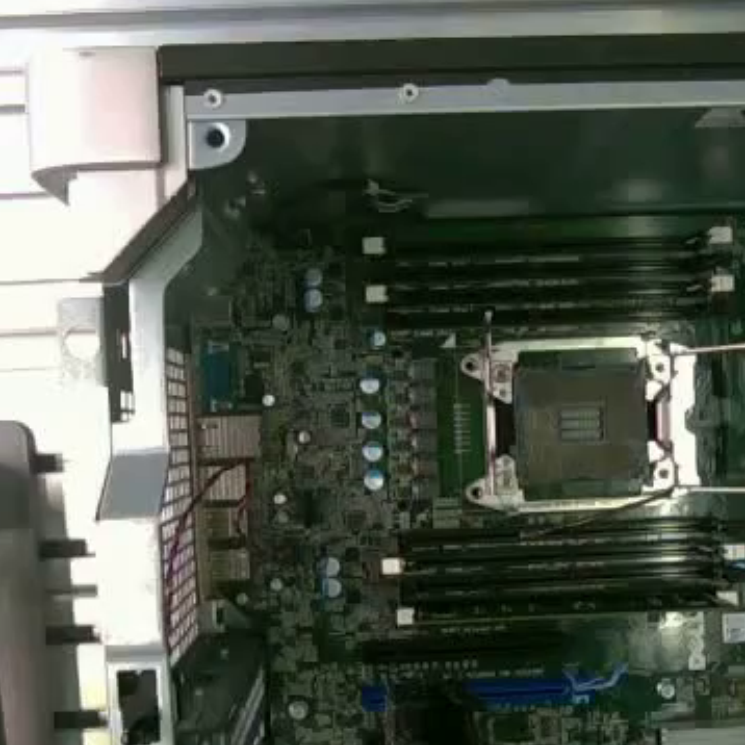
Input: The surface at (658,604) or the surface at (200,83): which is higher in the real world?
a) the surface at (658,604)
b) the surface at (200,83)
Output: b
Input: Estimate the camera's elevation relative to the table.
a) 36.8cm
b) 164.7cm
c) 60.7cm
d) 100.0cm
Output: a
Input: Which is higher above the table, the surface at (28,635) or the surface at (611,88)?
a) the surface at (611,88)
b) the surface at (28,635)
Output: a
